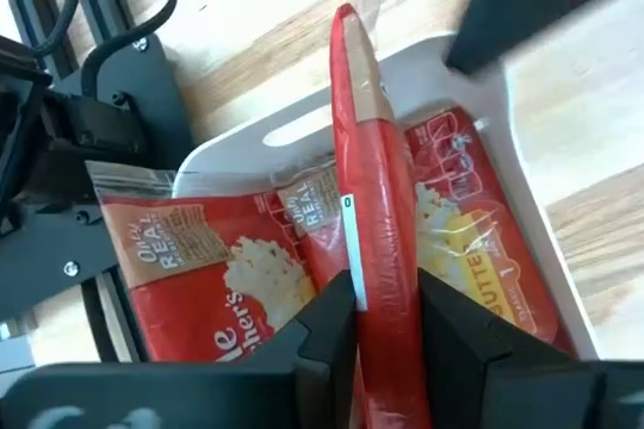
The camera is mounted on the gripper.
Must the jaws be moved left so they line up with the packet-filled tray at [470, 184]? No
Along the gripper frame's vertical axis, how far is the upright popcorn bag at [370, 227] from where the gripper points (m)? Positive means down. -0.023
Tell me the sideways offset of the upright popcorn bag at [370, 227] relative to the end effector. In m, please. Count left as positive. 0.004
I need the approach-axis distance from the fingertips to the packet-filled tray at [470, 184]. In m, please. 0.087
